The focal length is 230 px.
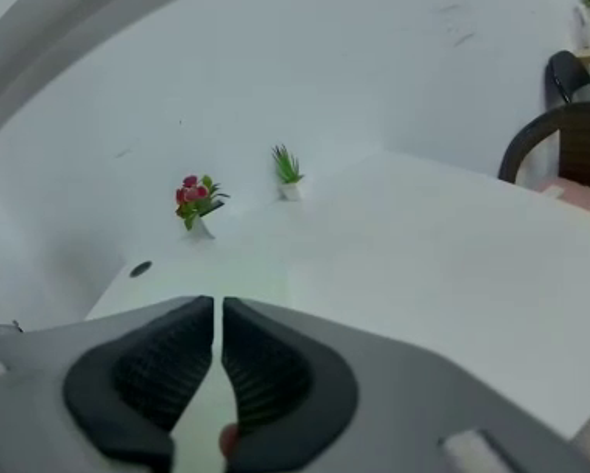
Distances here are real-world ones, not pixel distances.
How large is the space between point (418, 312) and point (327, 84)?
514mm

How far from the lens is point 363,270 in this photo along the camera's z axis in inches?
13.97

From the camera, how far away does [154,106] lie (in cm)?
43.4

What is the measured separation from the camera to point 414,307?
0.29 m

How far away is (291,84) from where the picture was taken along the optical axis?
0.50 meters

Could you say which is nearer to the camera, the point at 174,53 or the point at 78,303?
the point at 174,53

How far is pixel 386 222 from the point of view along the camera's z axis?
16.16 inches

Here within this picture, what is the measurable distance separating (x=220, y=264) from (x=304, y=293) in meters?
0.20

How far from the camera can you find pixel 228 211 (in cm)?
59.4

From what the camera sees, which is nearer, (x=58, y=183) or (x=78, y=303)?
(x=58, y=183)

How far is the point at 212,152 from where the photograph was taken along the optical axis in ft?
1.71

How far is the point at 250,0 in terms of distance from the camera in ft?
1.25

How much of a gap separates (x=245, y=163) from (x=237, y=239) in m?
0.19

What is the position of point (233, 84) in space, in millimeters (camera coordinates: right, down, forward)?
(-129, -356, 462)

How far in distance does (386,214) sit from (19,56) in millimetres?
1060

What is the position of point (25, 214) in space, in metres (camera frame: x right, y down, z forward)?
(-0.868, -0.015, 0.445)

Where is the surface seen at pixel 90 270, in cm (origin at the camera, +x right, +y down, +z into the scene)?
(-64.4, 15.1, 58.4)

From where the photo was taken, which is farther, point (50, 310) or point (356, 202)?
point (50, 310)

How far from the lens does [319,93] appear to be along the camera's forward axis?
0.52 meters

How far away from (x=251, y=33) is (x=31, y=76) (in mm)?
668

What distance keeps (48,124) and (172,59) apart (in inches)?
16.80
